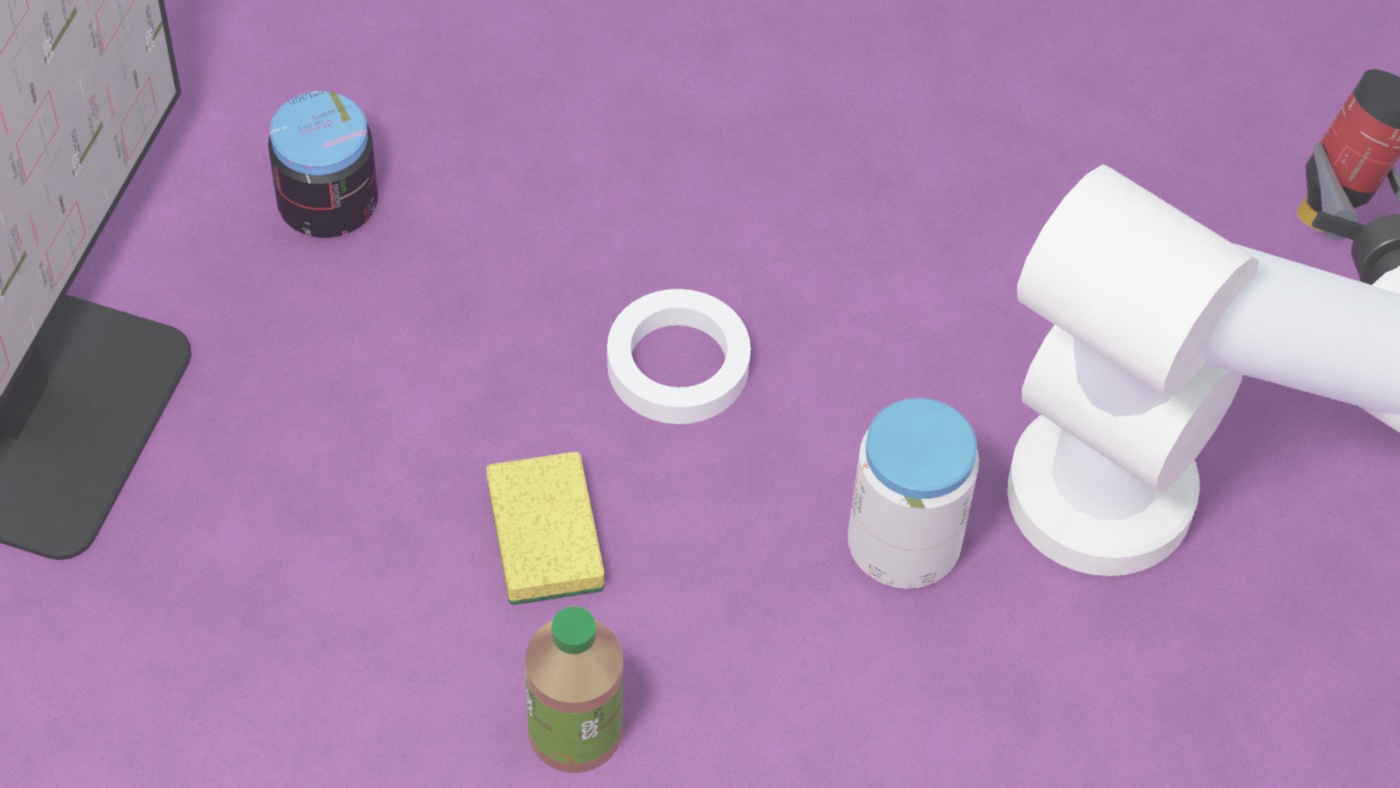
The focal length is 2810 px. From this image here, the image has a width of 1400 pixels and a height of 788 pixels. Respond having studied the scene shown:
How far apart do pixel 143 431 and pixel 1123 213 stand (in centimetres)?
78.4

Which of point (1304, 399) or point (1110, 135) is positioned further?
point (1110, 135)

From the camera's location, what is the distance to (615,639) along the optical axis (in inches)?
76.39

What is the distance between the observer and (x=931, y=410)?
2.02 m

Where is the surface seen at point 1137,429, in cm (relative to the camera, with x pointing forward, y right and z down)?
(196.6, 30.6, 2.5)

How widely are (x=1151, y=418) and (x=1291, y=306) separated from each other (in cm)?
14.0

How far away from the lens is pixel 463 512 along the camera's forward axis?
2.12 m

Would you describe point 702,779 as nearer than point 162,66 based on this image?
Yes

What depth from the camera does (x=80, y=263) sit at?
2.13 m

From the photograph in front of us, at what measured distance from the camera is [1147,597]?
2.10 metres

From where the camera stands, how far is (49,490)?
2111 mm

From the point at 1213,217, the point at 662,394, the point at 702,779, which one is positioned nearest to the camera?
the point at 702,779

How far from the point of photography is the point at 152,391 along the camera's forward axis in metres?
2.16

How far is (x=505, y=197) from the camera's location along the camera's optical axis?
2.29m

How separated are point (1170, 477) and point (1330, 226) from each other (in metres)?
0.24

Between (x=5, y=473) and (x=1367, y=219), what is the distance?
1108 millimetres

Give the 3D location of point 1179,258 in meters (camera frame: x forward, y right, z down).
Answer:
(1.802, 0.308, -0.087)
